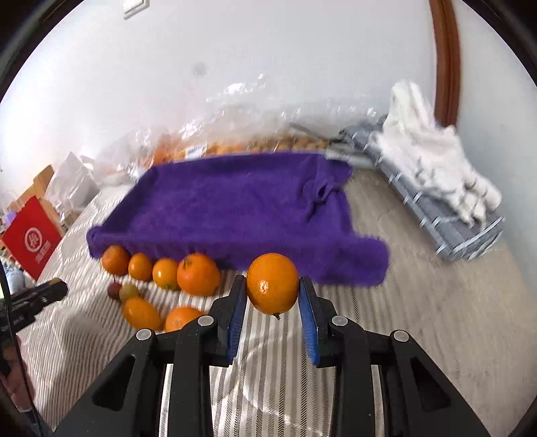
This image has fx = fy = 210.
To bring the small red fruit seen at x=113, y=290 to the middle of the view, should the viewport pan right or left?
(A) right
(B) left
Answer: (B) left
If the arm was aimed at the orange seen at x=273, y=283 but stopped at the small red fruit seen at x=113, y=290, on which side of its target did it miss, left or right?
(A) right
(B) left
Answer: (B) left
